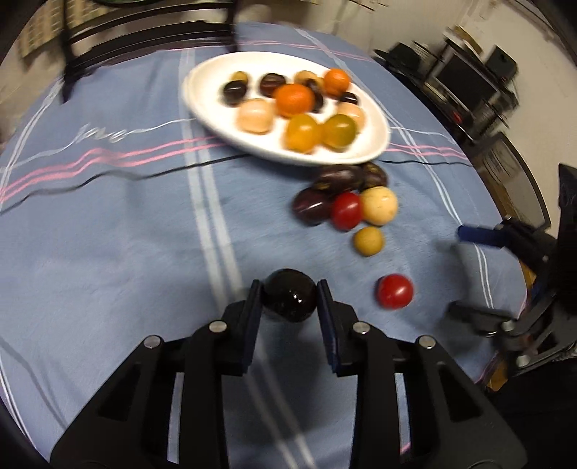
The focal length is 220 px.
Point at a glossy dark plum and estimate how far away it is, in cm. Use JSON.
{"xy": [289, 301], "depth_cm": 10.7}
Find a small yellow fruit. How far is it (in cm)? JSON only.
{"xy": [368, 241], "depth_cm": 17.6}
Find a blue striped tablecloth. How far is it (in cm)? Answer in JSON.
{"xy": [108, 235], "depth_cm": 13.2}
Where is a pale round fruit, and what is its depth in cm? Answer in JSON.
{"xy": [379, 206], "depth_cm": 18.2}
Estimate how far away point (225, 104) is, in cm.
22.2
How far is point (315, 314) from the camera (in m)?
0.151
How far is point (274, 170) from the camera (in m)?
0.206
